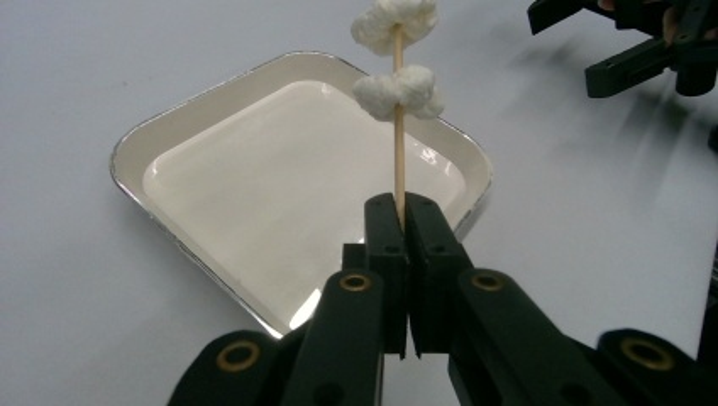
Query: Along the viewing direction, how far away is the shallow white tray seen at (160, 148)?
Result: 0.189 m
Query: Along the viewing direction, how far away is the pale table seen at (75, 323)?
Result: 0.140 m
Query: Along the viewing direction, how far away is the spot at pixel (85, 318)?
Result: 0.142 m
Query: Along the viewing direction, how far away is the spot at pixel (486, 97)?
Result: 0.273 m
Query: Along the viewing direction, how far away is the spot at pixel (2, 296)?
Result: 0.142 m
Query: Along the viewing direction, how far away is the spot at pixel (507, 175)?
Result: 0.226 m
